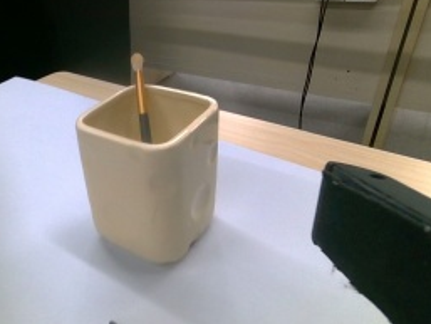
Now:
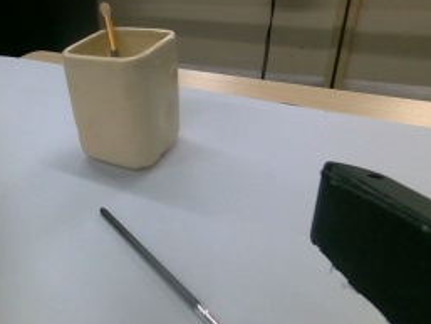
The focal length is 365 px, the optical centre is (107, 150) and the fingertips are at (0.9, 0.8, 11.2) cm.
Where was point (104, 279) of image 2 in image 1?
out of view
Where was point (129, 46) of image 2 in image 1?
[162, 110]
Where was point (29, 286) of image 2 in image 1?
out of view
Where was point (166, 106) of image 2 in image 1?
[201, 194]
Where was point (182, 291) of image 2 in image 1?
out of view
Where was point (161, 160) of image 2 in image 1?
[190, 251]
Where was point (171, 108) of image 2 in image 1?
[207, 194]
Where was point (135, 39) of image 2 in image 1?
[169, 102]
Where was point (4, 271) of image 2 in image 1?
out of view
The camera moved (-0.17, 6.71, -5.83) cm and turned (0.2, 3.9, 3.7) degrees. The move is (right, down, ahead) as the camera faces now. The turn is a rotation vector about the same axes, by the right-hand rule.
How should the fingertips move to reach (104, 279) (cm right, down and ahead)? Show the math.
In image 1: out of view, so can't triangulate
Estimated depth ≈ 24.3 cm
Right of the camera = (x − centre x) × depth ÷ focal length = (104 − 107) × 24.3 ÷ 365 = -0.2 cm
Down from the camera = (y − centre y) × depth ÷ focal length = (279 − 150) × 24.3 ÷ 365 = 8.6 cm
From the fingertips = (right, down, depth) − fingertips = (-0.2, 8.6, 24.3) − (0.9, 0.8, 11.2) = (-1.1, 7.8, 13.1) cm
Between the fingers? no
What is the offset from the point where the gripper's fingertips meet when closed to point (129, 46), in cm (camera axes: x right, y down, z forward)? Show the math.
In image 1: (162, 110)
Lens distortion: small
Without the rotation = (162, 110) rotated by (-0.2, -3.9, -3.7) degrees = (134, 109)
Shift in y = 109 − 46 = 63 px
Pixels from centre = 109 − 150 = -41 px
Depth = (focal length × move down − pixels from centre × move ahead) ÷ shift = (365 × 6.71 − (-41) × (-5.83)) ÷ 63 = (2449.15 − 239.03) ÷ 63 = 2210.12 ÷ 63 = 35.1 cm
Right of the camera = (x − centre x) × depth ÷ focal length = (129 − 107) × 35.1 ÷ 365 = 2.1 cm
Down from the camera = (y − centre y) × depth ÷ focal length = (46 − 150) × 35.1 ÷ 365 = -10.0 cm
From the fingertips = (right, down, depth) − fingertips = (2.1, -10.0, 35.1) − (0.9, 0.8, 11.2) = (1.2, -10.8, 23.9) cm
Between the fingers? no
